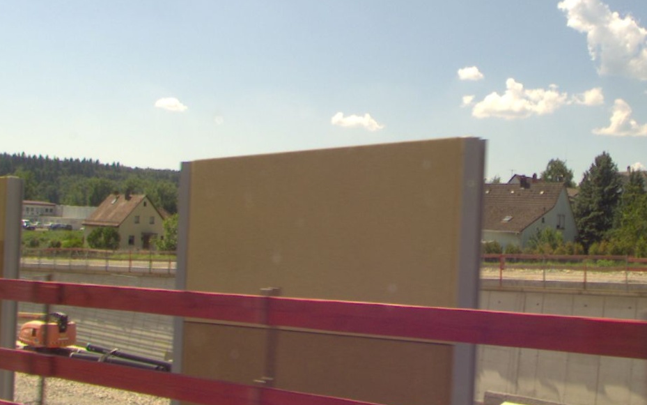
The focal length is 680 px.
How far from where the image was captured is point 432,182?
28.2 ft

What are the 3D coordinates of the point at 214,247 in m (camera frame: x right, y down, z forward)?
(-1.67, 0.68, 10.79)

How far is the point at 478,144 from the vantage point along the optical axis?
829cm

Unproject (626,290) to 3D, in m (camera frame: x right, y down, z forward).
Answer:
(12.35, 3.43, 26.98)

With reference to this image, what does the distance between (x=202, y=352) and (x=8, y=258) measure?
569 cm

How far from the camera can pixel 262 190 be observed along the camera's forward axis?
10233 millimetres

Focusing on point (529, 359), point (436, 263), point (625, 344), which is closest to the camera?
point (436, 263)

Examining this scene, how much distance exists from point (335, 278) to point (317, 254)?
1.41ft

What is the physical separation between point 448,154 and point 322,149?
1958 millimetres

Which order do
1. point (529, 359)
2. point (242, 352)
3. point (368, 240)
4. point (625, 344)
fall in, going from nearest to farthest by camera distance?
point (368, 240), point (242, 352), point (625, 344), point (529, 359)

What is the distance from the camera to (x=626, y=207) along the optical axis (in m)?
65.8

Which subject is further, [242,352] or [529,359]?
[529,359]

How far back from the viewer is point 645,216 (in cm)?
5467

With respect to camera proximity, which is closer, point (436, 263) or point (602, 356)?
point (436, 263)

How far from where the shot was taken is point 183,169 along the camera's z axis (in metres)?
11.3

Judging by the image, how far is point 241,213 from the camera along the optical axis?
34.3 feet

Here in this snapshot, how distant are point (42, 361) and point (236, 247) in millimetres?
26242

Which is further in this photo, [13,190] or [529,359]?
[529,359]

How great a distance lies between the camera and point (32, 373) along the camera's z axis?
31.7m

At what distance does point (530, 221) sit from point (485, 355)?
116 feet

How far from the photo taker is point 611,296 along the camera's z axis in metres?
27.7

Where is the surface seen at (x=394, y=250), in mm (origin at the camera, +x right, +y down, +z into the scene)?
(941, 604, 8886)

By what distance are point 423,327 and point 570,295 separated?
73.2 ft
